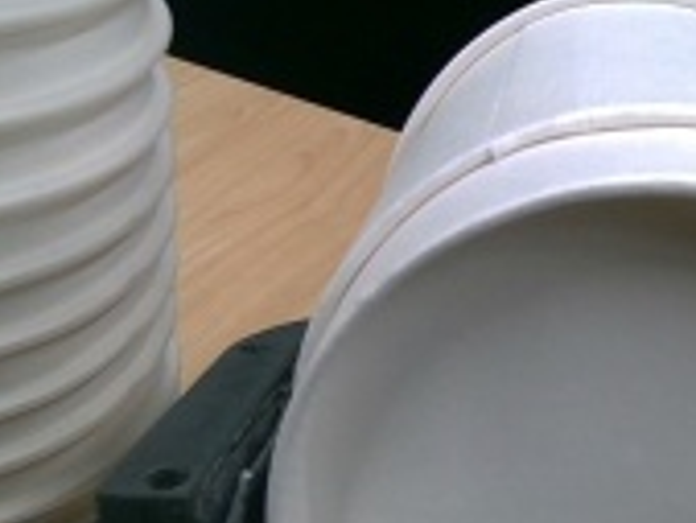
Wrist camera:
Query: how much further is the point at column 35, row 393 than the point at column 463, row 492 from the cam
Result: 82 mm.
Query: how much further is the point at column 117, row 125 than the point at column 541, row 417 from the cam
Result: 80 mm.
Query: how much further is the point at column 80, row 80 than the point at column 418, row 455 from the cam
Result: 65 mm.
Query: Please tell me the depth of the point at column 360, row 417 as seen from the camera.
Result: 72 mm.
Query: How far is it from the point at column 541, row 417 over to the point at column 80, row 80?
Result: 94 mm.
